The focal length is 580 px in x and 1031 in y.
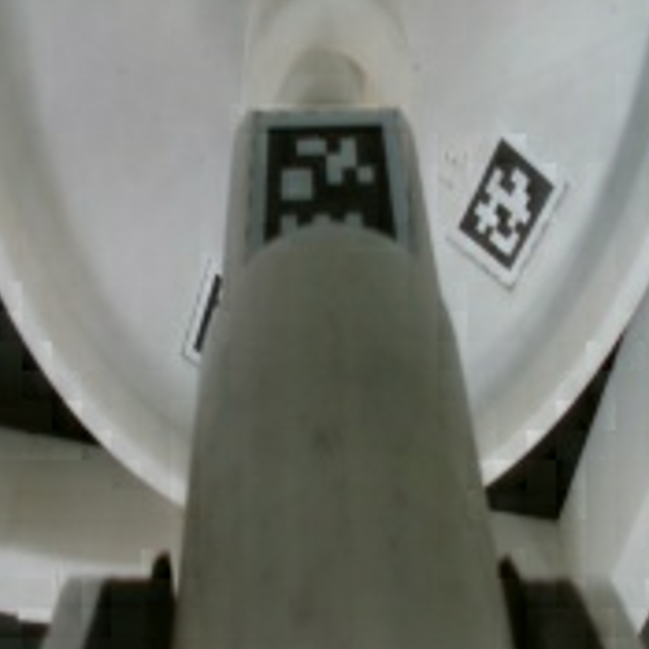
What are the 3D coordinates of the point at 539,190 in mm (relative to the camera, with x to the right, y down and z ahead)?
(59, -21, 164)

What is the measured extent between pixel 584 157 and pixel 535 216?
0.015 m

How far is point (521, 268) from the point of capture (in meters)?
0.173

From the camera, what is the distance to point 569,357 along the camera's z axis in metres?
0.174

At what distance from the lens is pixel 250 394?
7.5 cm

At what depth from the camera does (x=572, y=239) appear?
17.0 centimetres

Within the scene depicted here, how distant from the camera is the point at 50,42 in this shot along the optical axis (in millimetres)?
142

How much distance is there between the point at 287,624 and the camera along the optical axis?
0.061 meters

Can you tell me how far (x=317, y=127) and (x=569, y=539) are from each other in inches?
6.38

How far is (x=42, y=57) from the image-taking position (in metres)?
0.143

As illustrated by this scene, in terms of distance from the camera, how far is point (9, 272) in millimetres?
152

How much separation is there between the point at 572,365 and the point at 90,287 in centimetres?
14.0

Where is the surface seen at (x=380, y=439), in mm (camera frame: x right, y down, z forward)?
(7, 8, 71)

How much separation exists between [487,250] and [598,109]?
1.36 inches

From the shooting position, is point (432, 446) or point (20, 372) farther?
point (20, 372)

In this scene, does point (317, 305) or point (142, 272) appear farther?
point (142, 272)

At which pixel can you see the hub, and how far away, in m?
[339, 46], 0.125 m

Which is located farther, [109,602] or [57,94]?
[57,94]
